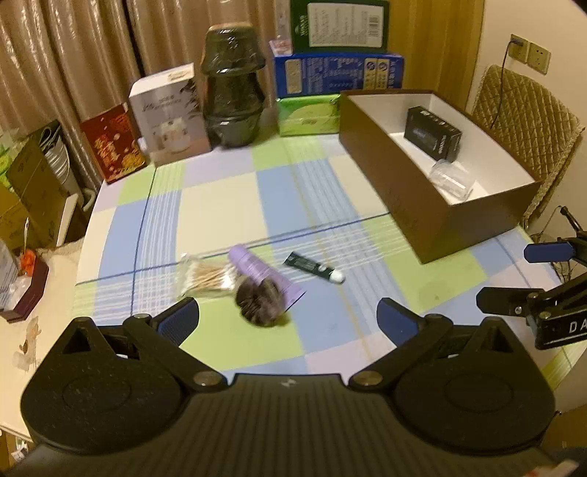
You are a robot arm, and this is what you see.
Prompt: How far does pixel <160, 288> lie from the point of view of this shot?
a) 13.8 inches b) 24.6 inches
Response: a)

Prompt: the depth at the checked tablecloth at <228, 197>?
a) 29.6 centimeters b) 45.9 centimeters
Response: b)

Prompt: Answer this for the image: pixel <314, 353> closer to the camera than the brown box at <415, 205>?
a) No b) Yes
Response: b)

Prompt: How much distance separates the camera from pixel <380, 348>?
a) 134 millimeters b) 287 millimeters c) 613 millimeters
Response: b)

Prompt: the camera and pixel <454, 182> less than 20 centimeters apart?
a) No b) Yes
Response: a)

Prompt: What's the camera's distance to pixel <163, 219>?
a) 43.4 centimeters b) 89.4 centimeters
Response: a)

